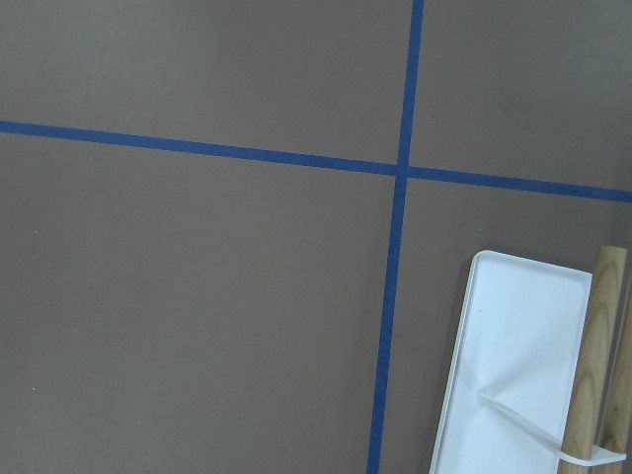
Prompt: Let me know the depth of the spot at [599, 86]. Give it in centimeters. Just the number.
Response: 40.5

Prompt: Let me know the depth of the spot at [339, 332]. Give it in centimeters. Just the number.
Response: 38.7

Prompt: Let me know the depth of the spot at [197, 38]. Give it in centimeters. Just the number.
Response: 40.8

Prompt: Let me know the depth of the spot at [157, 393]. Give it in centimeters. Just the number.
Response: 38.2

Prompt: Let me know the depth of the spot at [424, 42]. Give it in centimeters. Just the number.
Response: 40.8

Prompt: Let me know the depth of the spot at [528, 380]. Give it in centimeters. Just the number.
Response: 38.0

